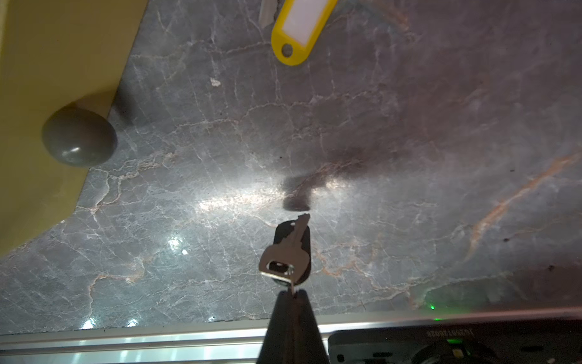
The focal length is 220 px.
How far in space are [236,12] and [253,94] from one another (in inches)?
1.50

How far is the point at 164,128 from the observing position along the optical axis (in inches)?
5.45

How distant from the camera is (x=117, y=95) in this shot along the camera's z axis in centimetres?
13.3

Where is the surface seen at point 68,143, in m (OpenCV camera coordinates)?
(-0.109, -0.018, 0.105)

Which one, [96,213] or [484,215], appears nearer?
[484,215]

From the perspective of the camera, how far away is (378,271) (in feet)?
0.544

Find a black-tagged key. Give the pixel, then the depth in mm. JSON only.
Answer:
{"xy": [288, 255], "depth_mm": 109}

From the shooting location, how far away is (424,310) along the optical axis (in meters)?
0.176

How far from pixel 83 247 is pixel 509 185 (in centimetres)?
31.9

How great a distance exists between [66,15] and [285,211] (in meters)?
0.135

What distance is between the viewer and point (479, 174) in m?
0.132

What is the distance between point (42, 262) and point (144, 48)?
0.211m

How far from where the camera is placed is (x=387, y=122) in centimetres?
12.6

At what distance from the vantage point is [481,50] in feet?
0.358

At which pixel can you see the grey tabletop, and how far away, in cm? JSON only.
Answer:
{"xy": [420, 142], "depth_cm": 12.8}

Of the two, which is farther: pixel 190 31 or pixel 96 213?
pixel 96 213

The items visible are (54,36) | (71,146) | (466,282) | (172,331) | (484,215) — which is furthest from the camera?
(172,331)

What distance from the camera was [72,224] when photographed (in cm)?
17.5

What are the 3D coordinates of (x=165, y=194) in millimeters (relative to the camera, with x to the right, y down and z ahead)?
(-91, 9, 157)
